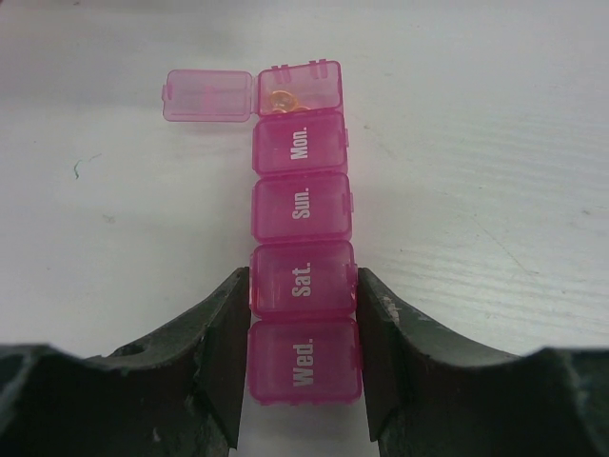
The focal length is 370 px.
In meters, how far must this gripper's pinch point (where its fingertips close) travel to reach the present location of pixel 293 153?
0.05

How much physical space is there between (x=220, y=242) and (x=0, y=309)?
111 mm

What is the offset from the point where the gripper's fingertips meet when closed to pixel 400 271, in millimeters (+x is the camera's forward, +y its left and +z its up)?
(5, -40, 1)

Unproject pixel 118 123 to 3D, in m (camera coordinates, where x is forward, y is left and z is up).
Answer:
(0.202, 0.105, 0.057)

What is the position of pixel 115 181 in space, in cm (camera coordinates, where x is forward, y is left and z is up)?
(18.9, 10.0, 2.4)

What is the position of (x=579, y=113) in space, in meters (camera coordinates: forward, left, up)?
(0.166, -0.122, 0.052)

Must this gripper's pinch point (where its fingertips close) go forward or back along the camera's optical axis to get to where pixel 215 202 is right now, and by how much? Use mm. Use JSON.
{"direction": "forward", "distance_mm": 28}

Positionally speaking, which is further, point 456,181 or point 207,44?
point 207,44

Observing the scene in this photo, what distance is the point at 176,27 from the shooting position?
220 millimetres

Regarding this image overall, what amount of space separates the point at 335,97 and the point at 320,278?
0.08m

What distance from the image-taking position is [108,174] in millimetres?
192

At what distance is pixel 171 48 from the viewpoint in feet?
0.71

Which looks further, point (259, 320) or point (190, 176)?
point (190, 176)

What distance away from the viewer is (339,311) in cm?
13.1

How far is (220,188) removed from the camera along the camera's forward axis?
179mm

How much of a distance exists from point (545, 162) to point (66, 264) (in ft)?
0.74

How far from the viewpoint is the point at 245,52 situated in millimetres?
206

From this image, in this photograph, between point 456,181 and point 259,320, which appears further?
point 456,181

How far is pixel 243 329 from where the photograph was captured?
0.12 metres

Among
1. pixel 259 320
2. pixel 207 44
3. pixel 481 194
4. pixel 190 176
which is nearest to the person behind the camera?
pixel 259 320

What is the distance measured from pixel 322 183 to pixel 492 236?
75 millimetres

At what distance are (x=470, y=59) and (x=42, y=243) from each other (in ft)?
0.76

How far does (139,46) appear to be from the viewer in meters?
0.22

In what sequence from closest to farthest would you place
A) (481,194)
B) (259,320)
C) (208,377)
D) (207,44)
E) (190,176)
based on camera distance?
1. (208,377)
2. (259,320)
3. (481,194)
4. (190,176)
5. (207,44)

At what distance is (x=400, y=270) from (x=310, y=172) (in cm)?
5.5

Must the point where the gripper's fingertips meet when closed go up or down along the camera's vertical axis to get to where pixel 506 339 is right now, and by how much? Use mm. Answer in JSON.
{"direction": "down", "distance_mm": 23}

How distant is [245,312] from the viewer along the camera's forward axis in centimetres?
12.3
